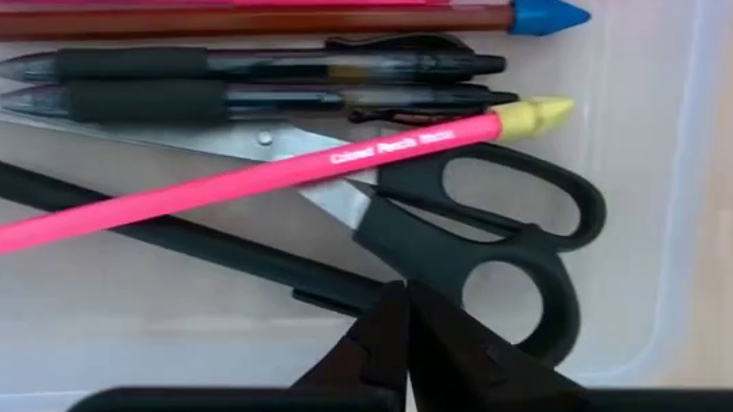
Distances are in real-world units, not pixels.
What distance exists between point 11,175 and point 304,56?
0.083 meters

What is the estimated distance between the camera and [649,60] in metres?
0.149

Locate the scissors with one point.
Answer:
(468, 233)

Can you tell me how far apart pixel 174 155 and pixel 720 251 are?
7.63 inches

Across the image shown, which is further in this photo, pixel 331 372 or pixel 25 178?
pixel 25 178

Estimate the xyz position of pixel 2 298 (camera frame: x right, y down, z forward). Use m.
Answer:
(-0.102, 0.026, 0.119)

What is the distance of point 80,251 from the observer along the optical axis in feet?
0.400

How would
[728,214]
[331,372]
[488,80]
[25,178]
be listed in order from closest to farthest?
[331,372] → [25,178] → [488,80] → [728,214]

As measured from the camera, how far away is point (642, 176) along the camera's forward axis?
0.505 ft

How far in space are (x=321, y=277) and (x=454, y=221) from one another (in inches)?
1.70

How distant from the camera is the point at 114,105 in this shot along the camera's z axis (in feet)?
0.361

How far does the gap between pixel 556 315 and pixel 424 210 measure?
0.048 meters

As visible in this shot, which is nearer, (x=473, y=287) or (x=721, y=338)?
(x=473, y=287)

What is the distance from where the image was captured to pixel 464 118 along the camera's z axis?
12.2 centimetres

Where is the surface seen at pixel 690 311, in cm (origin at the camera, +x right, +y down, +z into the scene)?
(12.3, 4.0, 16.5)

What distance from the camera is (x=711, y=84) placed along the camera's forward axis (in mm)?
154

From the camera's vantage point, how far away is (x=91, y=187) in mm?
121

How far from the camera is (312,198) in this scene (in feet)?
0.383
